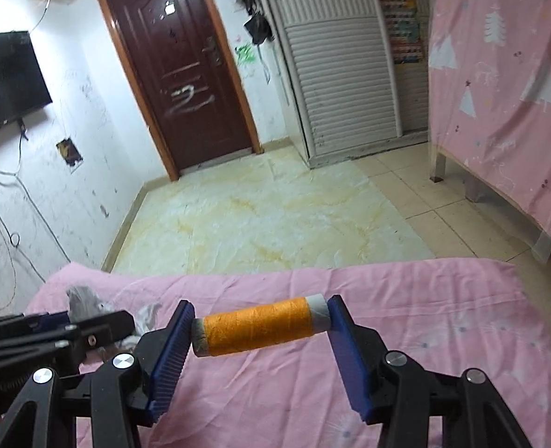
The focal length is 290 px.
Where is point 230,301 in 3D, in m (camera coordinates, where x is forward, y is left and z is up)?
(0.234, 0.038, -0.066)

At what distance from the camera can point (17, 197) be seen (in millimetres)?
946

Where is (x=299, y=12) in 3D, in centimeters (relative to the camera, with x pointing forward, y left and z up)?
(144.1, -17.1, 132.6)

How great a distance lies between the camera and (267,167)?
2.279 metres

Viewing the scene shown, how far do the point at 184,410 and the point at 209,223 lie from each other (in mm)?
1695

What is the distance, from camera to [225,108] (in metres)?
2.311

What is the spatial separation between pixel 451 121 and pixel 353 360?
1.581 metres

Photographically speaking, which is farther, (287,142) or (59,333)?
(287,142)

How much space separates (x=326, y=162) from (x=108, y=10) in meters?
2.240

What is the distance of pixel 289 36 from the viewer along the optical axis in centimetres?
152.3

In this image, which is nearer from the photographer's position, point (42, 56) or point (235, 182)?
point (42, 56)

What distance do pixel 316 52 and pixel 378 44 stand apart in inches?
18.22

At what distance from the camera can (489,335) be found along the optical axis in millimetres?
148

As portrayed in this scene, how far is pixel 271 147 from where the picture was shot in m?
2.559

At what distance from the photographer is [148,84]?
207.0 centimetres

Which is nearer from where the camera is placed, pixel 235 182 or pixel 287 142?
pixel 235 182

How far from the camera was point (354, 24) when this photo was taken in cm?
151.2

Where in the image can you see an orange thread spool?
(259, 325)
